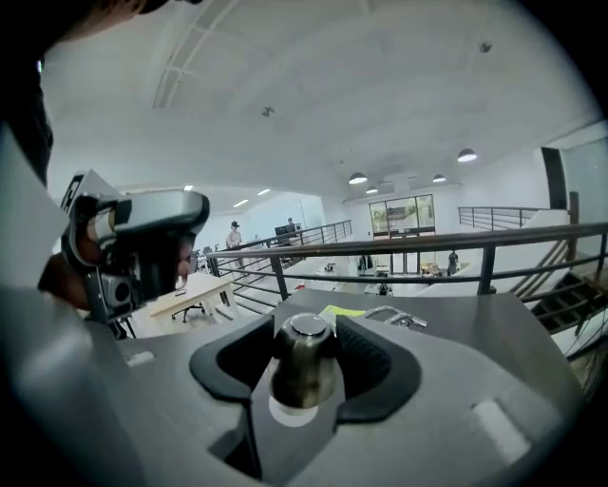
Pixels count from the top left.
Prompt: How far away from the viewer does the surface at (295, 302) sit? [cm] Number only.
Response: 79

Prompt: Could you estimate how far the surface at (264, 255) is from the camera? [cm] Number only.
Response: 125

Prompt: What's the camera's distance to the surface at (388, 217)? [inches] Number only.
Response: 275

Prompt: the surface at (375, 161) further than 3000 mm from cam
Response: Yes

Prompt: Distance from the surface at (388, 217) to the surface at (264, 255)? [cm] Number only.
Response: 763

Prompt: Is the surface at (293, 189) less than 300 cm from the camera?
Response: No

